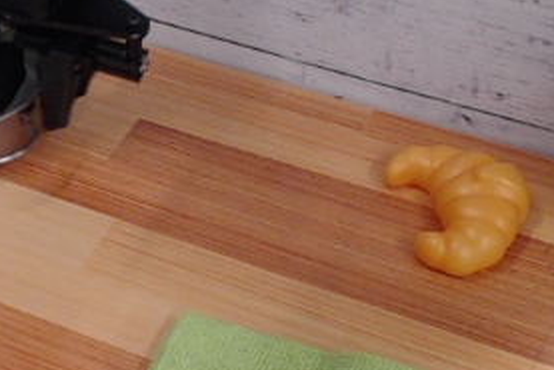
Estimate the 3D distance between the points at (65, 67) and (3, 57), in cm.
4.3
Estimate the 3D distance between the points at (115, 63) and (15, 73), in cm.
6.7
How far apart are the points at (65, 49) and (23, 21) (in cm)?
2.1
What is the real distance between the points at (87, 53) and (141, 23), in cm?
2.8
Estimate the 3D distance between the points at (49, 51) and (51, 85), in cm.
1.5
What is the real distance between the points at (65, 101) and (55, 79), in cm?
1.3
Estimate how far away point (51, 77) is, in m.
0.48
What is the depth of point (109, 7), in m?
0.47
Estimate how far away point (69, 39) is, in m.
0.47
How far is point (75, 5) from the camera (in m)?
0.47
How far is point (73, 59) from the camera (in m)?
0.47
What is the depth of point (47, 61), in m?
0.47
